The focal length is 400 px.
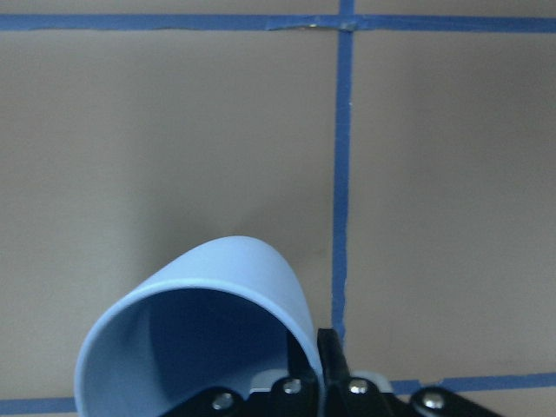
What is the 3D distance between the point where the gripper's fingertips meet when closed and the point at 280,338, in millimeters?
49

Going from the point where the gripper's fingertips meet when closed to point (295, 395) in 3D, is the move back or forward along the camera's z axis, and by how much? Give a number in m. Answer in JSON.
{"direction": "back", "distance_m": 0.051}

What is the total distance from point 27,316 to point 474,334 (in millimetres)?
290

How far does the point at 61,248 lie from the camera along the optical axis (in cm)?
25.2

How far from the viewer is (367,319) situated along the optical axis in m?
0.26

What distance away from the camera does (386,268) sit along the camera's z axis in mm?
263

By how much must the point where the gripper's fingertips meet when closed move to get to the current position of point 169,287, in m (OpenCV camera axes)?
(-0.049, -0.032, -0.027)

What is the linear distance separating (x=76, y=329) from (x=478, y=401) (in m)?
0.27

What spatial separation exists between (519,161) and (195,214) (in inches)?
8.42

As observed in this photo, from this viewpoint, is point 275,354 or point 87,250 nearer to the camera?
point 275,354

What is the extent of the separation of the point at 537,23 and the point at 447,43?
0.06m

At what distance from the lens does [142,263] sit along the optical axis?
0.26 metres

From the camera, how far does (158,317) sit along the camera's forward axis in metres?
0.19

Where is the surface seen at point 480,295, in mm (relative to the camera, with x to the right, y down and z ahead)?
(133, 57, 267)

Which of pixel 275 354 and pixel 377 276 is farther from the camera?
pixel 377 276

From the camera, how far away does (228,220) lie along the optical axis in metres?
0.26

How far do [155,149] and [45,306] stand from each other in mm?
120

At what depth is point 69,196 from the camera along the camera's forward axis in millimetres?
251

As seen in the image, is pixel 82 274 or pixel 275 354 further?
pixel 82 274

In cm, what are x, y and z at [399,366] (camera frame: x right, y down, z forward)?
(7.9, 10.3, 26.7)

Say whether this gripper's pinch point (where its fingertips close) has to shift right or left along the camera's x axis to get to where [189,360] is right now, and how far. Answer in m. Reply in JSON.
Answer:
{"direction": "left", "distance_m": 0.055}

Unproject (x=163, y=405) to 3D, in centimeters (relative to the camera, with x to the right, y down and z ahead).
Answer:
(-4.6, 7.8, 16.0)

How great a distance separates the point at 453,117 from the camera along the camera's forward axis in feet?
0.86

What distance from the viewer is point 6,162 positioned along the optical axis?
248mm

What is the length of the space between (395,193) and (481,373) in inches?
5.34
